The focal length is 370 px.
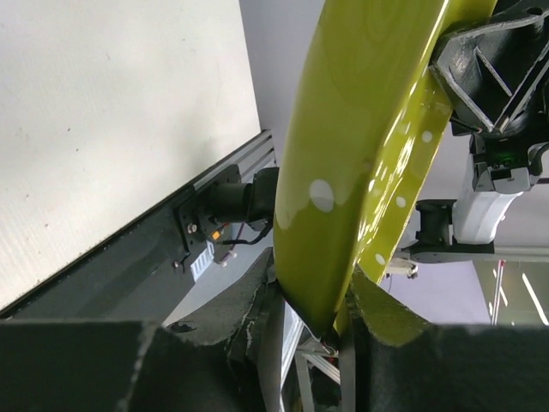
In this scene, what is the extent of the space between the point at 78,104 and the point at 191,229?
214mm

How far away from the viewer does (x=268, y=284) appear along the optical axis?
10.5 centimetres

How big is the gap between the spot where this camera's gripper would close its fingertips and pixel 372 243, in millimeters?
79

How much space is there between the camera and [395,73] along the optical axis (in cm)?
7.7

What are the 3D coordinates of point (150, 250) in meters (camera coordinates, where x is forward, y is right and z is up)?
(0.460, -0.146, -0.053)

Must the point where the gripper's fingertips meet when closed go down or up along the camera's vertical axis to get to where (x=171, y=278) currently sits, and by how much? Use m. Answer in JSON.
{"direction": "down", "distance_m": 0.074}

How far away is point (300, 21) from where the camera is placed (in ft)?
2.32

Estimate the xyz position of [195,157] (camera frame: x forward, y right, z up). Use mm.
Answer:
(553, -113, 70)

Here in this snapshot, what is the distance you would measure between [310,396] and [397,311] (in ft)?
11.50

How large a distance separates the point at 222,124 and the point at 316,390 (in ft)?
10.60

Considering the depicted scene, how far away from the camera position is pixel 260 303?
0.300 feet

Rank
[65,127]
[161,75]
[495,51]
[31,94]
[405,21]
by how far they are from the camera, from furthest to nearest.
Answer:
[161,75], [65,127], [31,94], [495,51], [405,21]

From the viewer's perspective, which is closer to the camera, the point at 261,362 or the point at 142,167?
the point at 261,362

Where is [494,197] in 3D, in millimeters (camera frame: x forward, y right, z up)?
(416, 262, 10)

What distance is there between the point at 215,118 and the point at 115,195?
0.25m

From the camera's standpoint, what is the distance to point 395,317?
0.249 feet

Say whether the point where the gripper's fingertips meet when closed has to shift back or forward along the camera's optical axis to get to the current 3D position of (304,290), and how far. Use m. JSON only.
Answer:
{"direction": "back", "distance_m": 0.043}

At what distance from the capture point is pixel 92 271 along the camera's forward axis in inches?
14.94

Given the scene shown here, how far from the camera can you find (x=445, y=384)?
3.2cm

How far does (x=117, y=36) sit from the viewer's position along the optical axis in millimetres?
411

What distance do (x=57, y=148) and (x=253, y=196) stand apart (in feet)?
0.85

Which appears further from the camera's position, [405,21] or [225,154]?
[225,154]

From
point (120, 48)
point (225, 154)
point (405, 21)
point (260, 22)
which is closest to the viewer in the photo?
point (405, 21)

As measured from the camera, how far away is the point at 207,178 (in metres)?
0.58

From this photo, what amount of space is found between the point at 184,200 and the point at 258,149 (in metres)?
0.29

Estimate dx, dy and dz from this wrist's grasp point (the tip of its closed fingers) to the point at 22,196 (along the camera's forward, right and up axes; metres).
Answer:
(0.168, -0.214, 0.027)

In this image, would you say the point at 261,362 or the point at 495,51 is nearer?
the point at 261,362
